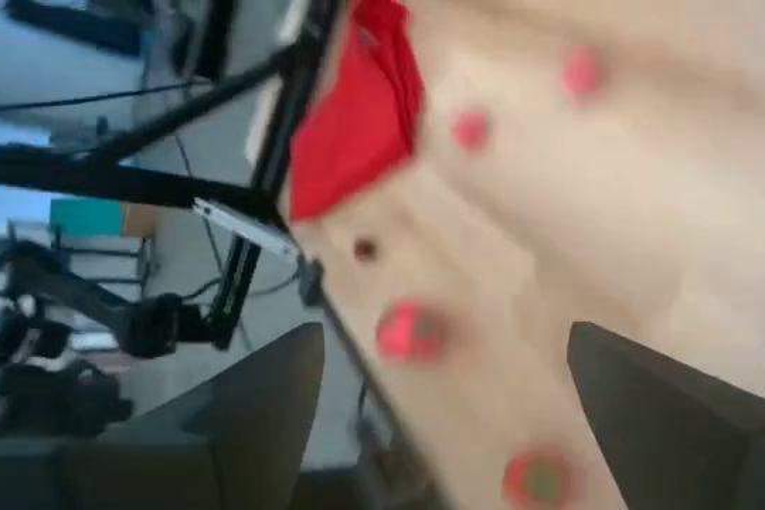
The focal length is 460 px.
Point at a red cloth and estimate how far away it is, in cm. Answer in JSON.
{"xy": [352, 140], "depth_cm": 48.1}
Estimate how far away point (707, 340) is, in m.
0.23
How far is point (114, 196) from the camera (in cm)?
54.2
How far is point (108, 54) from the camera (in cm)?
436.6
